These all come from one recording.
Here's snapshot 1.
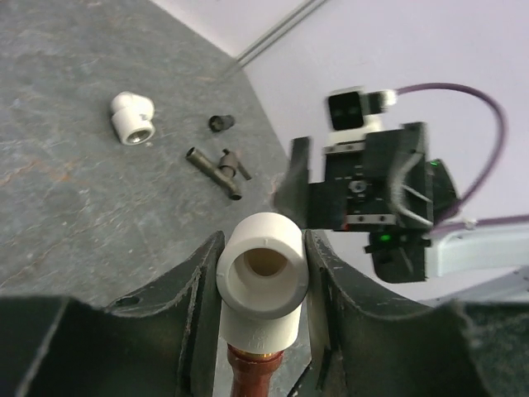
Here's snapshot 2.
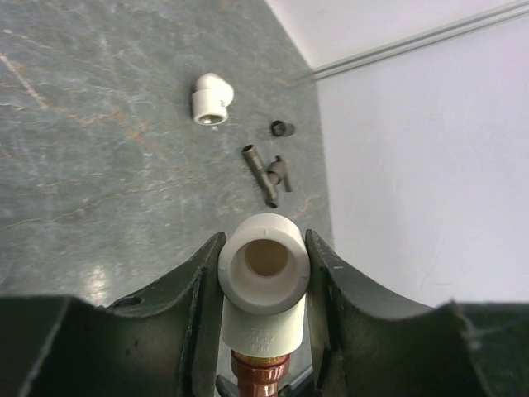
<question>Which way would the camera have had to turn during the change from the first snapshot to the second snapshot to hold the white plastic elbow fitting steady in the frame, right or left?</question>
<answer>Right</answer>
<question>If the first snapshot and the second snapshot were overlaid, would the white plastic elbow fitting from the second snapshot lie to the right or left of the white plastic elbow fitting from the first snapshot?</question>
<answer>Right</answer>
